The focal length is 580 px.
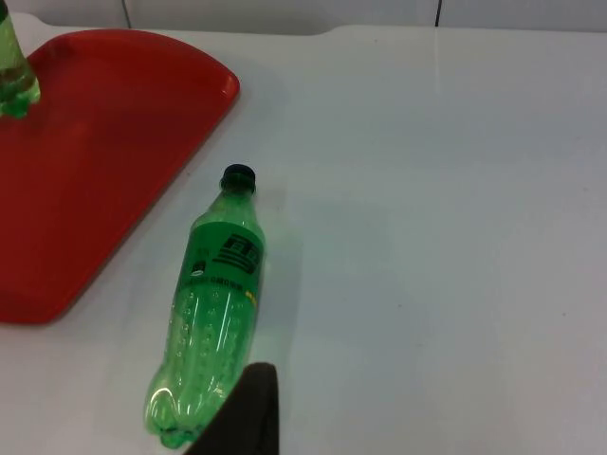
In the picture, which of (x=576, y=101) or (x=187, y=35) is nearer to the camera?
(x=576, y=101)

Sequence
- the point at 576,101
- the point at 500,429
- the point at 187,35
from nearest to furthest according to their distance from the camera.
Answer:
the point at 500,429 < the point at 576,101 < the point at 187,35

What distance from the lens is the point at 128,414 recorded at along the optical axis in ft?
1.340

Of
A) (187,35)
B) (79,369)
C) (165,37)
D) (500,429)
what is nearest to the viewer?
(500,429)

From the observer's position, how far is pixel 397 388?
41.6 centimetres

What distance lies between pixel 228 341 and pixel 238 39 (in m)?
0.457

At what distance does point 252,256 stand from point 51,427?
18.3 centimetres

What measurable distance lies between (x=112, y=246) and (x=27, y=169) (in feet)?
0.489

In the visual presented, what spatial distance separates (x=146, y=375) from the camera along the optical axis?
42.7 centimetres

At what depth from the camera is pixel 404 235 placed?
507mm

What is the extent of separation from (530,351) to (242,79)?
42.7 centimetres

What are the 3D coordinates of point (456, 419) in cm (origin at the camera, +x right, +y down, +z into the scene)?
(10.6, 12.1, 40.0)

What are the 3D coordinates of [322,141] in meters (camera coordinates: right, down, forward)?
(0.021, -0.105, 0.590)

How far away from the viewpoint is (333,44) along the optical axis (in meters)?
0.704

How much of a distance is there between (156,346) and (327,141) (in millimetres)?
272

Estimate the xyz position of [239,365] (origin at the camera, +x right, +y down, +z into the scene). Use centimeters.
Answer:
(-4.3, 8.3, 39.5)

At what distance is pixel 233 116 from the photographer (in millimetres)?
620

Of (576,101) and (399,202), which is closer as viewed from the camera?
(399,202)

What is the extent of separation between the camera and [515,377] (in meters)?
0.419

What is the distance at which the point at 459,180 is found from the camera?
548 millimetres

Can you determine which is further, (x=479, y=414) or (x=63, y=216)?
(x=63, y=216)

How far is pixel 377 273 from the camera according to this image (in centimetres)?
48.2

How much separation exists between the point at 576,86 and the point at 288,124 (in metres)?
0.318
